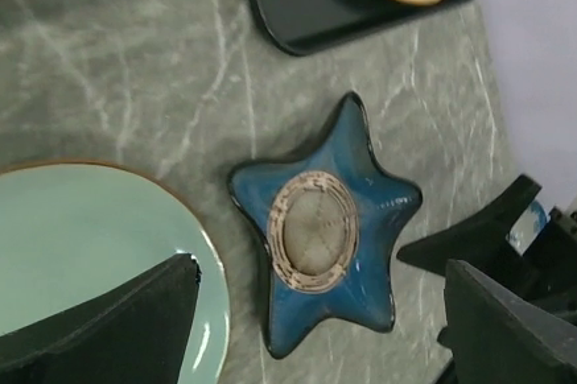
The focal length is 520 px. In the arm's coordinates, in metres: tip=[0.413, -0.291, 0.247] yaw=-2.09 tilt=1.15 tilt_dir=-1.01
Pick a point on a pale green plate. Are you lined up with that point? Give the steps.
Pale green plate: at (33, 240)
Spot straight below the gripper: (74, 250)
Offset right in the picture: about -0.021 m
Offset up in the picture: about 0.005 m
Picture right, in the arm's axes = (cos(yaw), sin(yaw)) = (cos(-2.09), sin(-2.09)) = (-0.496, -0.868)
Picture up, in the arm's axes = (-sin(yaw), cos(yaw)) = (0.868, -0.496)
Move = offset right * picture right + offset up * picture up = -0.021 * (-0.496, -0.868) + 0.005 * (0.868, -0.496) = (0.015, 0.016) m
Goal = tip + move = (0.413, -0.291) + (0.015, 0.016) = (0.428, -0.275) m
Distance to move = sqrt(0.015^2 + 0.016^2) = 0.022 m
Lined up (within 0.02 m)? 0.022 >= 0.02, so no
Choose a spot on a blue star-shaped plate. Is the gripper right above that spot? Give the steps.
Blue star-shaped plate: at (374, 203)
Spot straight below the gripper: (74, 250)
Offset right in the picture: about 0.269 m
Offset up in the picture: about 0.040 m
Picture right, in the arm's axes = (cos(yaw), sin(yaw)) = (cos(-2.09), sin(-2.09)) = (-0.496, -0.868)
Picture up, in the arm's axes = (-sin(yaw), cos(yaw)) = (0.868, -0.496)
Move = offset right * picture right + offset up * picture up = 0.269 * (-0.496, -0.868) + 0.040 * (0.868, -0.496) = (-0.099, -0.253) m
Goal = tip + move = (0.413, -0.291) + (-0.099, -0.253) = (0.314, -0.544) m
Distance to move = sqrt((-0.099)^2 + (-0.253)^2) = 0.272 m
Lined up (within 0.02 m)? 0.272 >= 0.02, so no
